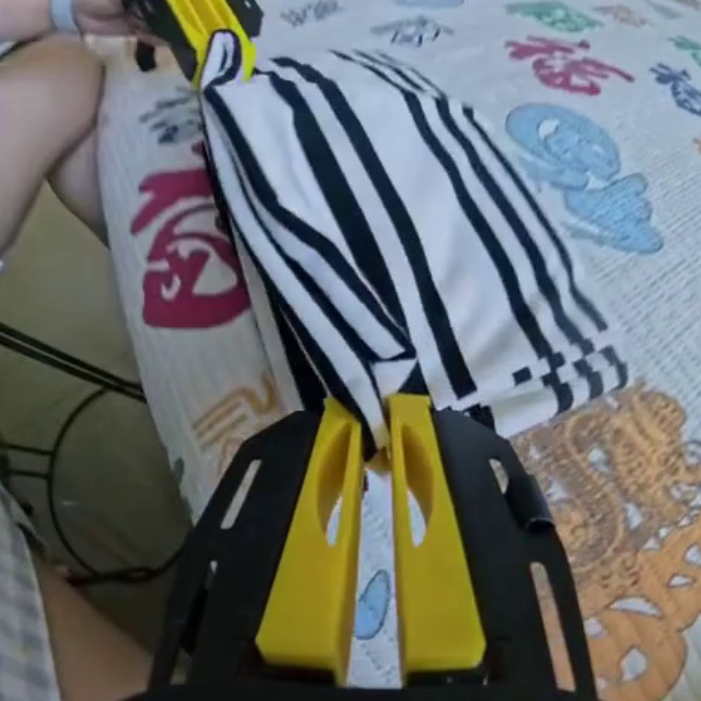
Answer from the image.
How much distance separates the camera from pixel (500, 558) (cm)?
7 centimeters
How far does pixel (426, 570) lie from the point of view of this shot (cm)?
7 centimeters
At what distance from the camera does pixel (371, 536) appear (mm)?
173 millimeters
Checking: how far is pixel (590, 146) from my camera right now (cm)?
25 centimeters
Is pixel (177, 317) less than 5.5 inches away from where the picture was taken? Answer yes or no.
no
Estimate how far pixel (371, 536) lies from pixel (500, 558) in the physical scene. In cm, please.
12 centimeters
